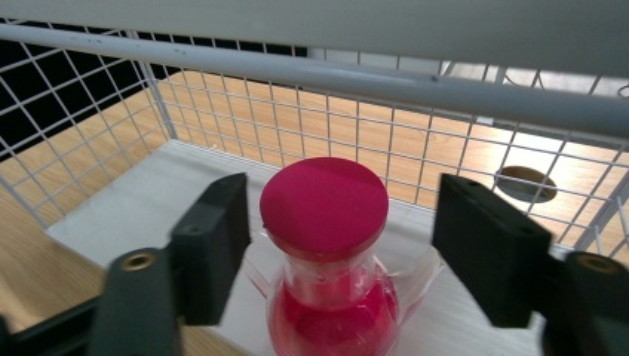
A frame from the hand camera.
1. As seen in the photo, which lies farther from the camera: the point at (221, 209) or the point at (242, 134)?
the point at (242, 134)
2. Which sits closer to the camera, the red hourglass or the point at (491, 156), in this frame?
the red hourglass
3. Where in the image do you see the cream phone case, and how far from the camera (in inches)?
not visible
